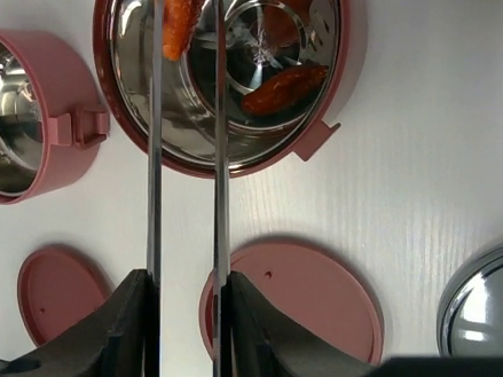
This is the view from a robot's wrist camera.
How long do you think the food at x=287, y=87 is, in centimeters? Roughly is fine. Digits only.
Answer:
5
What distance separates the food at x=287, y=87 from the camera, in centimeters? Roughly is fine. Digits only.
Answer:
29
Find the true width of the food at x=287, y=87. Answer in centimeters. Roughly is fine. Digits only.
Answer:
2
